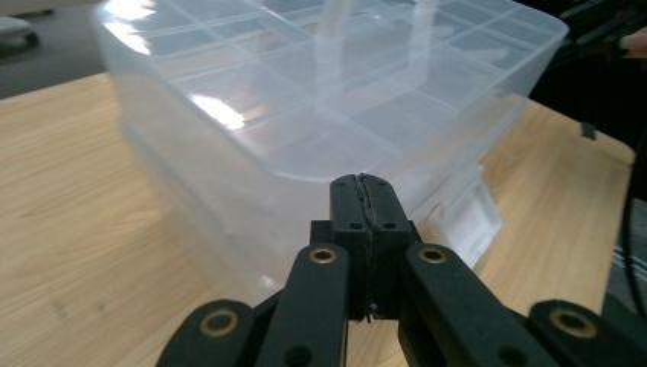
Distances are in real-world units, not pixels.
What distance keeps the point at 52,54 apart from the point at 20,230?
5.381ft

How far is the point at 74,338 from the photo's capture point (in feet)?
0.726

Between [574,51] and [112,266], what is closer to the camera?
[112,266]

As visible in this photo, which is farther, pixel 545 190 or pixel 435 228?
pixel 545 190

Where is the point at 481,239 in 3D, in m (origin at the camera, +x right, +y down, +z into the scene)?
(0.121, 0.043, 0.253)

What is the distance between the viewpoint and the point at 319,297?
0.197ft

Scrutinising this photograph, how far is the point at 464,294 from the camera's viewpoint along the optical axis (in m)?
0.060

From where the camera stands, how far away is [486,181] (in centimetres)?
39.6

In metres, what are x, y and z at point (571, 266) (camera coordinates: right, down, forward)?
(0.243, 0.082, 0.323)

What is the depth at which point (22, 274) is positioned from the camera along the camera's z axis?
0.244 m

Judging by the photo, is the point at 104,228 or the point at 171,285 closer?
the point at 171,285

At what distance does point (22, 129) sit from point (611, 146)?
29.64 inches

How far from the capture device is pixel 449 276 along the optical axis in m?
0.066

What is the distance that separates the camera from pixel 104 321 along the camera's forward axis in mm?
231

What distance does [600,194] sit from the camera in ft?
1.328

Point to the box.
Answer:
(321,115)

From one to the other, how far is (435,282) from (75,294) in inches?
10.87

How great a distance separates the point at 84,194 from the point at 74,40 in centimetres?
172.5
